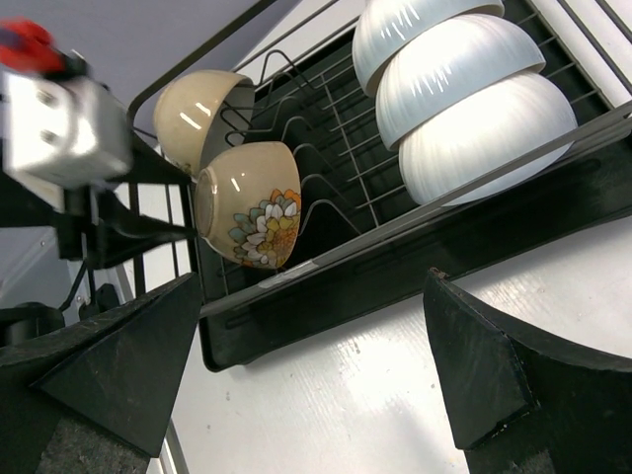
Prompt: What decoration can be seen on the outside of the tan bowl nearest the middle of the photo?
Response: It has a large flower with layered petals in orange, yellow, white and grey-green.

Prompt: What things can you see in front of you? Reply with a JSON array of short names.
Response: ["black dish rack", "tan bowls", "white or pale blue bowls", "black and white robot gripper", "white tabletop"]

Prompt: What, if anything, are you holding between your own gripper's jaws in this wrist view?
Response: Nothing; the dark jaws at the bottom of the view are open and empty.

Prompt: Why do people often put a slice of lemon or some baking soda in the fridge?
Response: It helps to reduce unpleasant smells inside the fridge.

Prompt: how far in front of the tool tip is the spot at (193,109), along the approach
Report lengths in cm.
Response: Still 21.8 cm.

